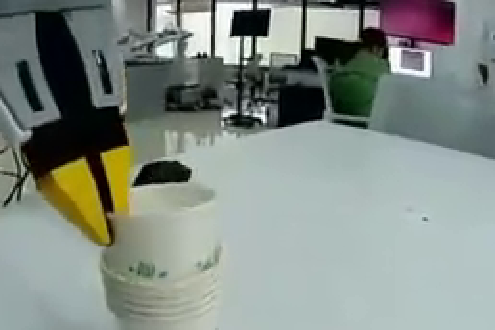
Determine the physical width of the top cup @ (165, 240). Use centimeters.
A gripper closing on the top cup @ (165, 240) needs an opening of about 5.5 cm.
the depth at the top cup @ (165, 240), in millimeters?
Looking through the camera, the top cup @ (165, 240) is about 202 mm away.
